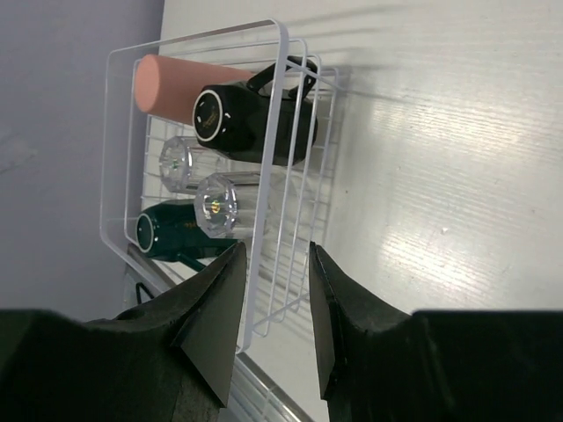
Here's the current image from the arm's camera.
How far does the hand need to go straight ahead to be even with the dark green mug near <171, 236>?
15 centimetres

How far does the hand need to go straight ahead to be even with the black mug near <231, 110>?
18 centimetres

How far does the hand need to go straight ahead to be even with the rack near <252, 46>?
39 centimetres

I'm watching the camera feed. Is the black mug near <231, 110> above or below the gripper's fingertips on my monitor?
above

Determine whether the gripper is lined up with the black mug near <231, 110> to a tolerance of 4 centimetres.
no

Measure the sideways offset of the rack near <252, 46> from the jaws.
left: 5 centimetres

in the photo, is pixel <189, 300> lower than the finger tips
yes

